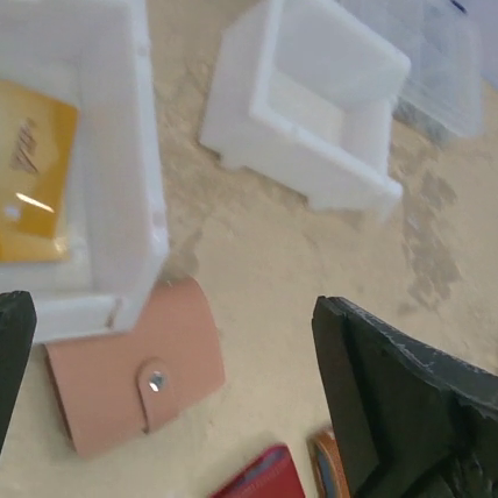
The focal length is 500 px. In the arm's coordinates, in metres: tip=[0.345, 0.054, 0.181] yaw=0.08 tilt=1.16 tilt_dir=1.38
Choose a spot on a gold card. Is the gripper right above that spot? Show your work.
Gold card: at (21, 155)
Where the gripper would land: (53, 320)
Gap right in the picture: about -0.016 m
Gap up in the picture: about 0.096 m
Picture right, in the arm's axes = (cos(yaw), sin(yaw)) = (cos(0.08), sin(0.08)) = (0.997, 0.080)
Picture up, in the arm's axes = (-sin(yaw), cos(yaw)) = (-0.080, 0.997)
Move = gap right * picture right + gap up * picture up = -0.016 * (0.997, 0.080) + 0.096 * (-0.080, 0.997) = (-0.024, 0.094) m
New position = tip + move = (0.345, 0.054) + (-0.024, 0.094) = (0.321, 0.148) m
Length of the move = sqrt((-0.024)^2 + 0.094^2) = 0.097 m
Lined up (within 0.02 m)? 0.097 >= 0.02, so no
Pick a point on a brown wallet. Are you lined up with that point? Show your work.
Brown wallet: at (134, 376)
Where the gripper would land: (53, 320)
Gap right in the picture: about 0.056 m
Gap up in the picture: about -0.030 m
Picture right, in the arm's axes = (cos(yaw), sin(yaw)) = (cos(0.08), sin(0.08)) = (0.997, 0.080)
Picture up, in the arm's axes = (-sin(yaw), cos(yaw)) = (-0.080, 0.997)
Move = gap right * picture right + gap up * picture up = 0.056 * (0.997, 0.080) + (-0.030) * (-0.080, 0.997) = (0.058, -0.025) m
New position = tip + move = (0.345, 0.054) + (0.058, -0.025) = (0.403, 0.029) m
Length of the move = sqrt(0.058^2 + (-0.025)^2) = 0.063 m
Lined up (within 0.02 m)? 0.063 >= 0.02, so no
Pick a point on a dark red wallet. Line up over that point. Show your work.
Dark red wallet: at (268, 469)
Where the gripper would land: (53, 320)
Gap right in the picture: about 0.165 m
Gap up in the picture: about -0.094 m
Picture right, in the arm's axes = (cos(yaw), sin(yaw)) = (cos(0.08), sin(0.08)) = (0.997, 0.080)
Picture up, in the arm's axes = (-sin(yaw), cos(yaw)) = (-0.080, 0.997)
Move = gap right * picture right + gap up * picture up = 0.165 * (0.997, 0.080) + (-0.094) * (-0.080, 0.997) = (0.172, -0.081) m
New position = tip + move = (0.345, 0.054) + (0.172, -0.081) = (0.517, -0.027) m
Length of the move = sqrt(0.172^2 + (-0.081)^2) = 0.190 m
Lined up to begin with (within 0.02 m)? 0.190 >= 0.02, so no
